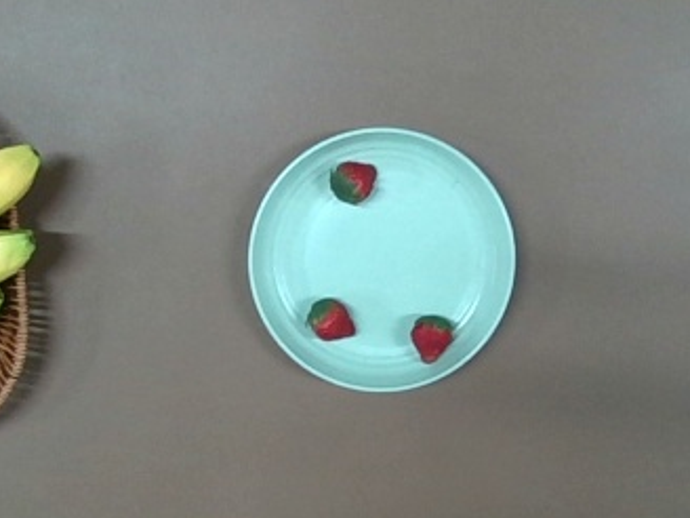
how far the plate near 409,251 from the strawberries near 331,321
8.0 centimetres
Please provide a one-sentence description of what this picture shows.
The picture shows an overhead view of three strawberries on a light turquoise plate, with part of a wicker basket holding yellow-green fruit at the left edge.
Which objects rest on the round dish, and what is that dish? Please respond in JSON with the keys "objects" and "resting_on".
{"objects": "strawberries", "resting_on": "plate"}
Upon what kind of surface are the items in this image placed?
A plain, greyish-brown flat surface.
